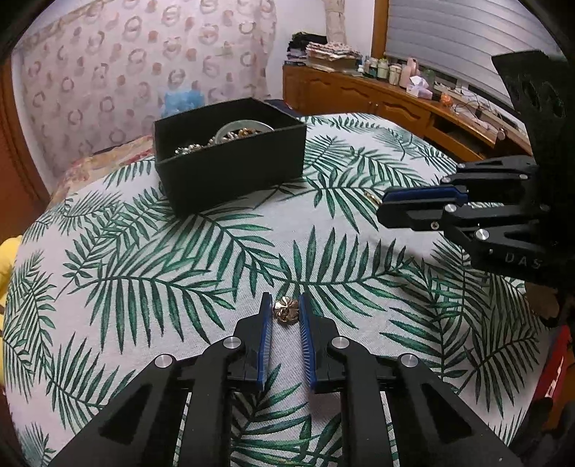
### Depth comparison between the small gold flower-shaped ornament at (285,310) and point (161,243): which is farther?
Point (161,243)

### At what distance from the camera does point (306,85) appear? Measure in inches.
64.9 inches

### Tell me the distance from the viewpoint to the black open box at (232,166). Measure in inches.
6.7 inches

